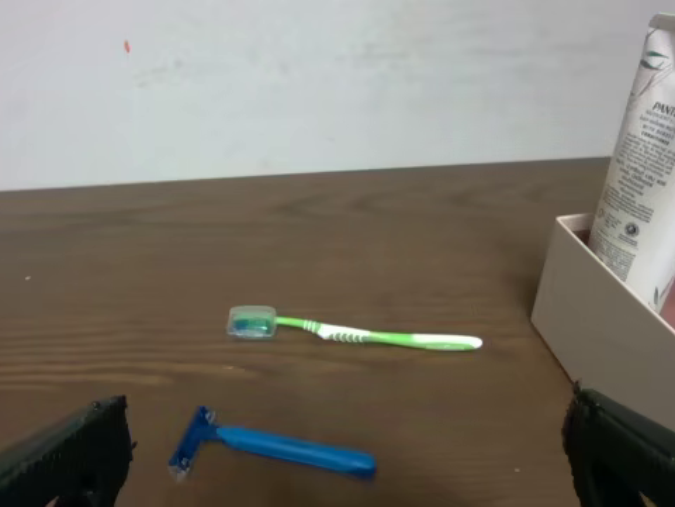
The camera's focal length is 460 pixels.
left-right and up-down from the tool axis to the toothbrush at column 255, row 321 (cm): 6.2 left and 12.6 down
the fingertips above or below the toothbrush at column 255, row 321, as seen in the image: below
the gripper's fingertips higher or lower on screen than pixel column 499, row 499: higher
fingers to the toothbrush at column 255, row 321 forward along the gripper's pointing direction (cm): 21.8
